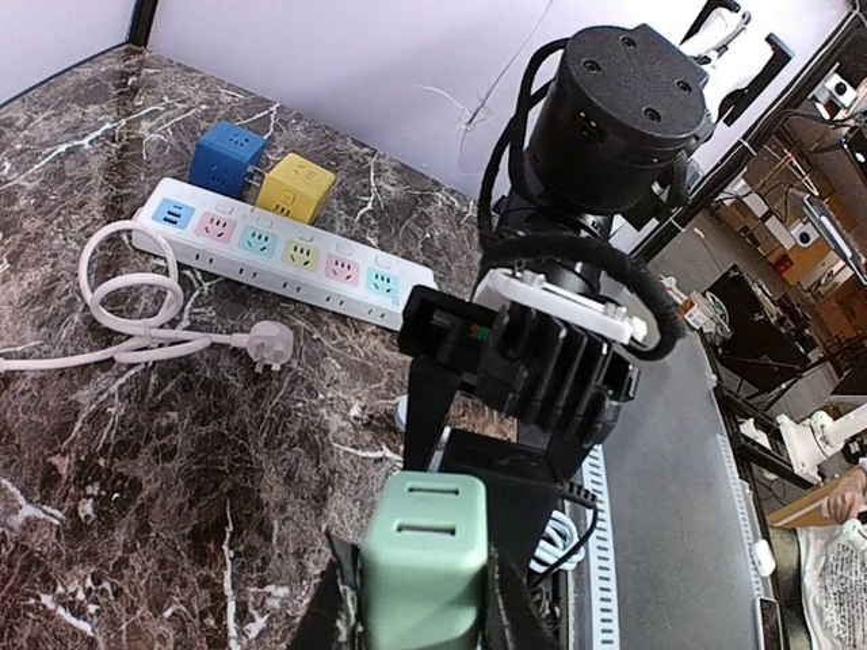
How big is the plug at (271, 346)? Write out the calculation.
Physical size: about 3.8 cm
Edge pixels: (245, 346), (293, 346)
Size in the image = 293 - 245 = 48 px
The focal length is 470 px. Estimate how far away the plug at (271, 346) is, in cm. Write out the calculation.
Distance from the camera = focal length * physical size / size in the image = 470 * 3.8 / 48 = 37.2 cm
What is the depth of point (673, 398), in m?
0.67
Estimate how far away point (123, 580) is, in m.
0.21
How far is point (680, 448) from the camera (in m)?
0.59
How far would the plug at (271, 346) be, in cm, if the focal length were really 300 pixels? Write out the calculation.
Distance from the camera = focal length * physical size / size in the image = 300 * 3.8 / 48 = 23.8 cm
